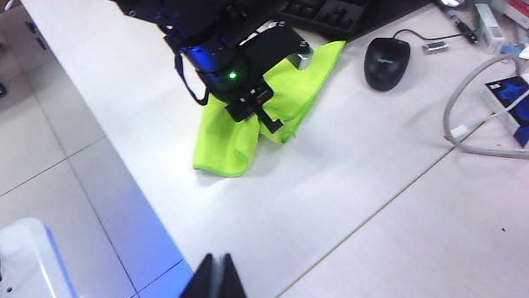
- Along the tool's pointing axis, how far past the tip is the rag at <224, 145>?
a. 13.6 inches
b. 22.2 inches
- a.
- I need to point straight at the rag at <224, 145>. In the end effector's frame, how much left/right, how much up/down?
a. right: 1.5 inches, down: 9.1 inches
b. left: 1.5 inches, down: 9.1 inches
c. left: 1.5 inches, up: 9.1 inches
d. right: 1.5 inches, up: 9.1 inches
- b.
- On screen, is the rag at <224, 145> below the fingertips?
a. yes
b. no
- b.
